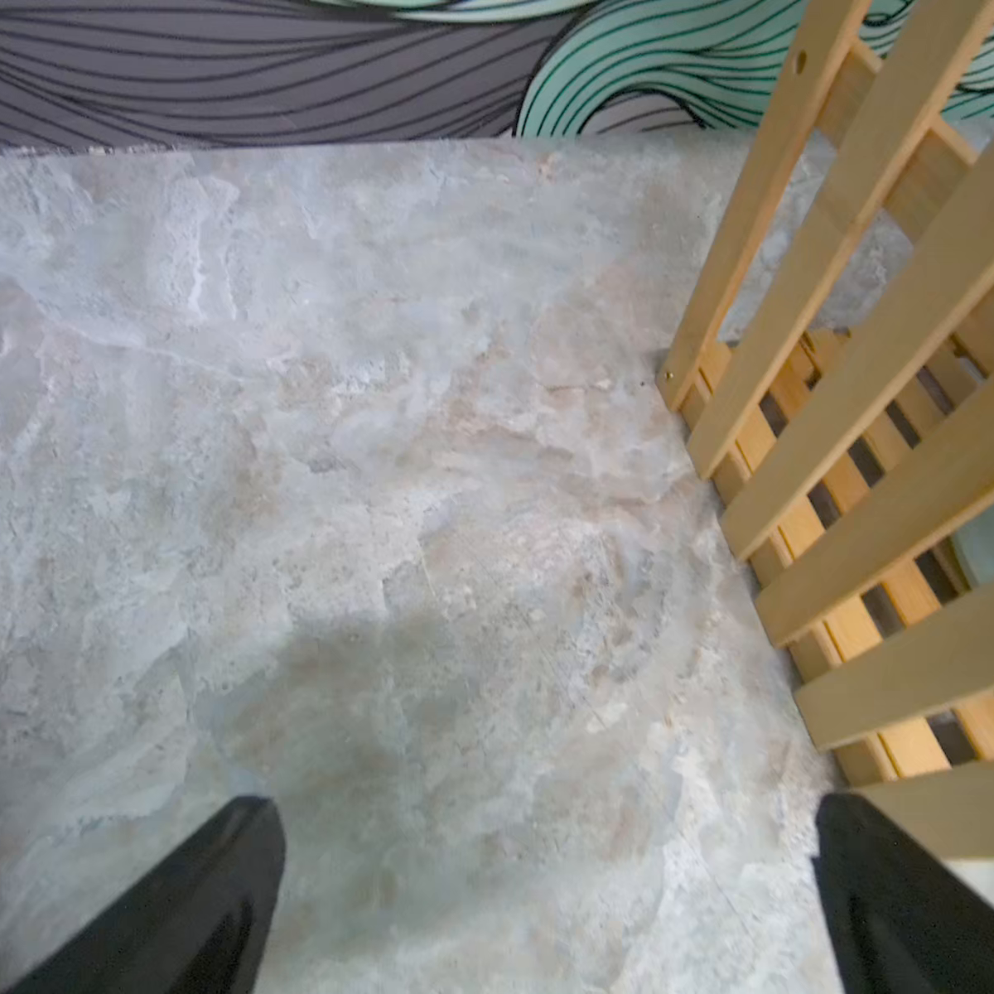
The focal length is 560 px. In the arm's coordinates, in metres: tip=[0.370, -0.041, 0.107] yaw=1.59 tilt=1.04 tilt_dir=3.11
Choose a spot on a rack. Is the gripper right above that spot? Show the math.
Rack: pixel (965, 283)
Going straight down, the gripper lands at: (520, 849)
Gap right in the image ≈ 0.090 m
Gap up in the image ≈ 0.095 m
Image right, in the arm's axes = (cos(yaw), sin(yaw)) = (cos(1.59), sin(1.59)) = (-0.019, 1.000)
Image up, in the arm's axes = (-sin(yaw), cos(yaw)) = (-1.000, -0.019)
Move = gap right * image right + gap up * image up = 0.090 * (-0.019, 1.000) + 0.095 * (-1.000, -0.019) = (-0.097, 0.088) m
Target = tip + move = (0.370, -0.041) + (-0.097, 0.088) = (0.273, 0.047) m
Length of the move = sqrt((-0.097)^2 + 0.088^2) = 0.131 m
Lined up (within 0.02 m)? 0.131 >= 0.02, so no
